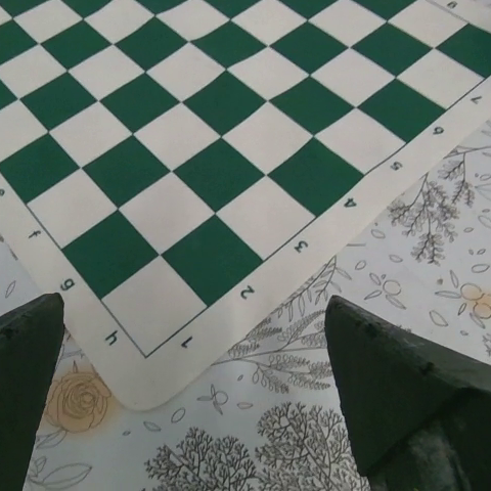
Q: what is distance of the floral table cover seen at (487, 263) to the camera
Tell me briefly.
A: Somewhere near 212 mm.
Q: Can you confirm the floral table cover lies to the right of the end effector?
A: Yes
